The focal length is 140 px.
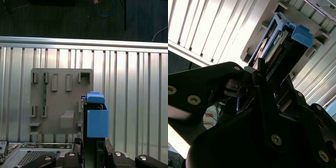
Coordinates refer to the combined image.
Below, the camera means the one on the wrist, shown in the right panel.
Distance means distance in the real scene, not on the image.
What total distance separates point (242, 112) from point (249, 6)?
0.395 meters

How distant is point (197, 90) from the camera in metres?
0.079

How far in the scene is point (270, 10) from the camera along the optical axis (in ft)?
1.278

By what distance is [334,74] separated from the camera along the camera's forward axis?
0.478 m

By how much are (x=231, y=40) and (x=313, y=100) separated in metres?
0.392

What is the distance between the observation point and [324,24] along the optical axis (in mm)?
396

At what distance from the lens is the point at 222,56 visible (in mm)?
488

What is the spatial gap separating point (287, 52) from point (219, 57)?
39.7cm

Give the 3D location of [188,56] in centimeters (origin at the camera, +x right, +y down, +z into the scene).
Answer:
(-22.0, -9.7, 49.8)

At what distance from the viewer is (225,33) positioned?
443 millimetres

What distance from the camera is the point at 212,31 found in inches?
17.51

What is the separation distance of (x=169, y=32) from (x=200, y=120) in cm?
48.8

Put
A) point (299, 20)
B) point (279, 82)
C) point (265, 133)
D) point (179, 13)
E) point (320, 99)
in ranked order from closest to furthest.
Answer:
1. point (265, 133)
2. point (279, 82)
3. point (299, 20)
4. point (179, 13)
5. point (320, 99)

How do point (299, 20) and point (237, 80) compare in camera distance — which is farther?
point (299, 20)

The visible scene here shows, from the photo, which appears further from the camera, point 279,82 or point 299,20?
point 299,20

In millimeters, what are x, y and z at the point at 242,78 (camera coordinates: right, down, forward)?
(-8, -5, 114)

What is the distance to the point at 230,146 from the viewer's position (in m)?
0.062
